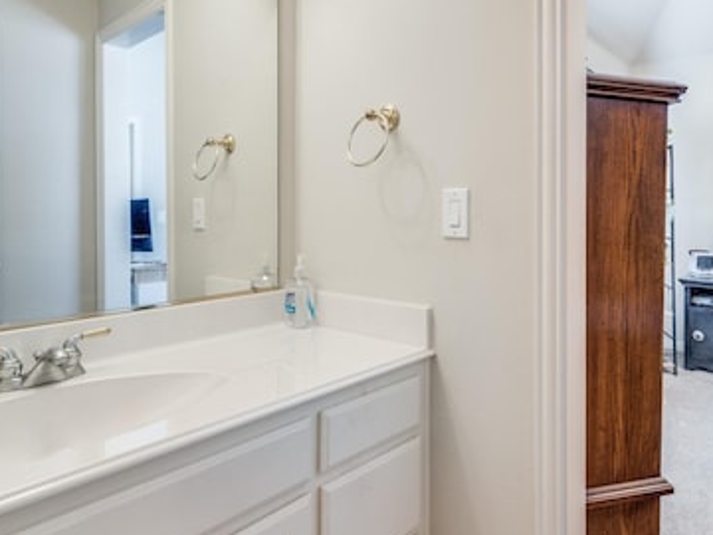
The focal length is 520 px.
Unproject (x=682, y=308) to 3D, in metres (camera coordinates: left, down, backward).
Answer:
(-2.67, 0.34, -3.99)

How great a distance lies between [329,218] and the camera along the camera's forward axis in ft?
5.36

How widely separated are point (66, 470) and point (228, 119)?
3.49 feet

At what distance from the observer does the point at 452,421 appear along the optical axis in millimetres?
1375

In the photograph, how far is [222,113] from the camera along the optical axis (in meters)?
1.60

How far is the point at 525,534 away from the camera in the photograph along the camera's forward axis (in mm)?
1256

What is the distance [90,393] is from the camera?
122cm

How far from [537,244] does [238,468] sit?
0.74m

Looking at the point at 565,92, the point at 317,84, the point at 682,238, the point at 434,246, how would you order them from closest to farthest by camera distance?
the point at 565,92
the point at 434,246
the point at 317,84
the point at 682,238

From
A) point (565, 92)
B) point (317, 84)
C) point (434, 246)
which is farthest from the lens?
point (317, 84)

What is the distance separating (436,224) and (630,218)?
0.56 metres

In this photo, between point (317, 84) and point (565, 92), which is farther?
point (317, 84)

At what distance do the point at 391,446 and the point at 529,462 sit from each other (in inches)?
12.9

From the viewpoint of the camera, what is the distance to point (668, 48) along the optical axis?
385 cm

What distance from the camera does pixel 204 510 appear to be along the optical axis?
3.22 ft

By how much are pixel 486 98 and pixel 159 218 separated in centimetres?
94

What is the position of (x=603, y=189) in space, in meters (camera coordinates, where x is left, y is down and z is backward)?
(-0.69, -0.22, -1.36)

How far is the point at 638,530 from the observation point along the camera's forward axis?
1492 mm

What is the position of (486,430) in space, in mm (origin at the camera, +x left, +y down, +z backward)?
(-328, 397, -1310)

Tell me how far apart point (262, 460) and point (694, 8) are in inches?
171

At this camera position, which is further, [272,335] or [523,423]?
[272,335]

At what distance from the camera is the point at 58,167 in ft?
4.44

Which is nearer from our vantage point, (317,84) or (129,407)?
(129,407)
